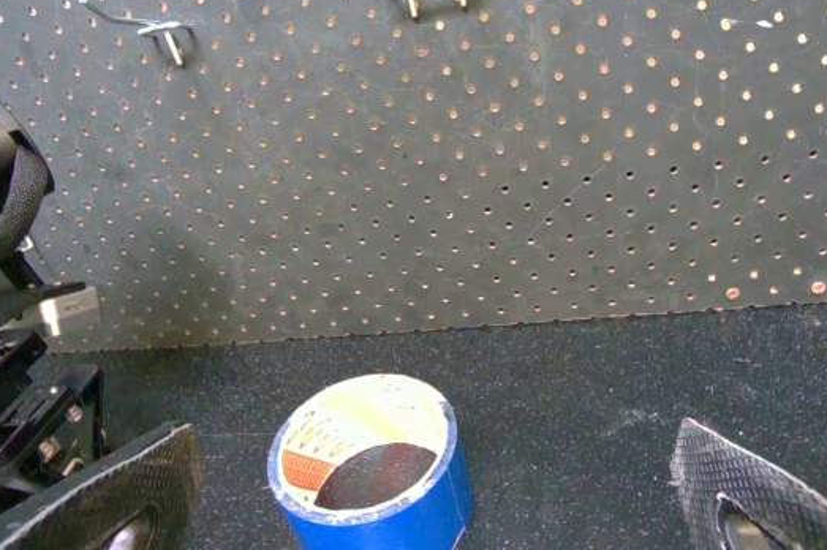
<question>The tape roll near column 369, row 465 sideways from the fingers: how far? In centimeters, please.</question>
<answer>left: 4.0 cm</answer>
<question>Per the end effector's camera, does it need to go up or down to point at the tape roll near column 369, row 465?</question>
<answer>down</answer>
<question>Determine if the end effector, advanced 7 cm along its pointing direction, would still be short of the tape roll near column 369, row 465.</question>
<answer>yes</answer>
